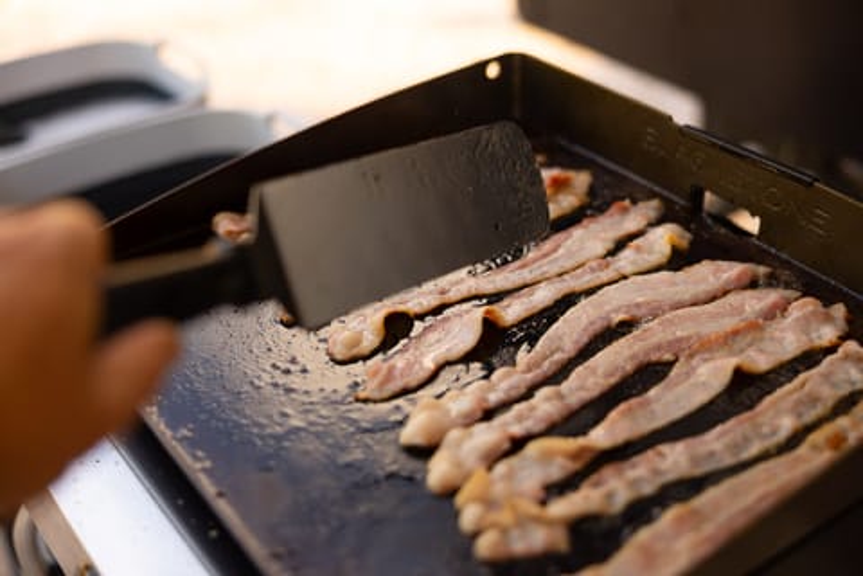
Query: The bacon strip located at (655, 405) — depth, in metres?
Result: 0.725 m
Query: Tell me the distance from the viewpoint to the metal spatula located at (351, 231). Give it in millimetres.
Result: 745 mm
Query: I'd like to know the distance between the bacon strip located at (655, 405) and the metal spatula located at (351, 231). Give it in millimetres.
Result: 165 mm
